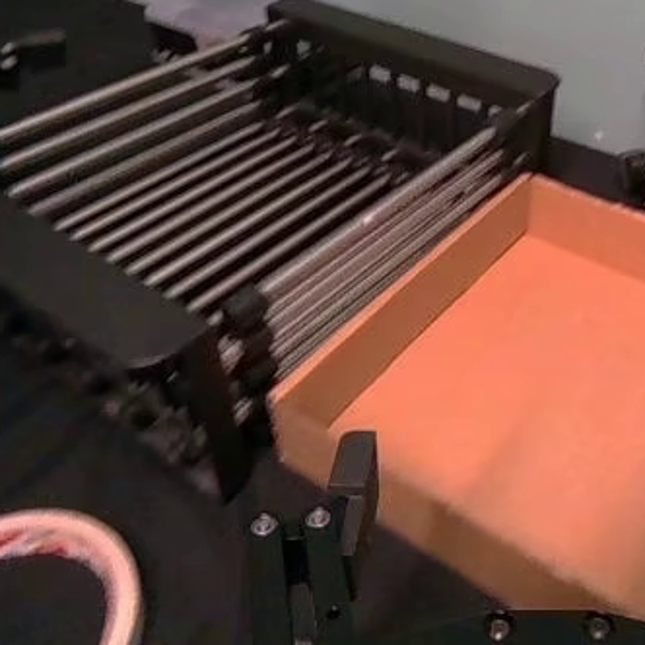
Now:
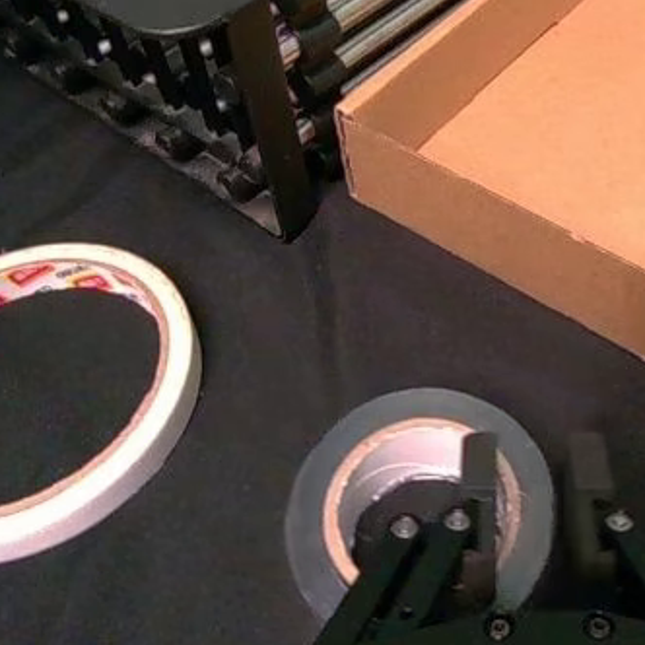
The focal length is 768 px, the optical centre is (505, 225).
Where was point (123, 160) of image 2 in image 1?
[89, 427]
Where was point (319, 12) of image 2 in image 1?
[257, 324]
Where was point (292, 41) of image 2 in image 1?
[235, 347]
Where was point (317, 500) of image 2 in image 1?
out of view
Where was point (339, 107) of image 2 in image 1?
[269, 395]
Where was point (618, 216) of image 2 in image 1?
[502, 473]
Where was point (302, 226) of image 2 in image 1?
[237, 488]
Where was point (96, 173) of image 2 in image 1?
[64, 440]
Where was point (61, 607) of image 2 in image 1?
out of view
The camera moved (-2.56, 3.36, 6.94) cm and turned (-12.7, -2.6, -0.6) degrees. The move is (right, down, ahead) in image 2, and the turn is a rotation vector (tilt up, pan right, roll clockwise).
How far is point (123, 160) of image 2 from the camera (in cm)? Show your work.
In image 1: (89, 427)
Lens distortion: small
Without the rotation = (89, 427) rotated by (12.7, 2.6, 0.6) degrees = (144, 246)
Parallax in y = 246 - 160 = 86 px
Pixels from centre = 246 - 225 = 21 px
Depth = (focal length * move down - pixels from centre * move ahead) / parallax = (768 * 3.36 - 21 * 6.94) / 86 = (2580.48 - 145.74) / 86 = 2434.74 / 86 = 28.3 cm
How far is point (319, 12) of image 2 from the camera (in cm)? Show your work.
In image 1: (257, 324)
Lens distortion: small
Without the rotation = (257, 324) rotated by (12.7, 2.6, 0.6) degrees = (296, 150)
Parallax in y = 150 - 12 = 138 px
Pixels from centre = 150 - 225 = -75 px
Depth = (focal length * move down - pixels from centre * move ahead) / parallax = (768 * 3.36 - (-75) * 6.94) / 138 = (2580.48 - (-520.5)) / 138 = 3100.98 / 138 = 22.5 cm
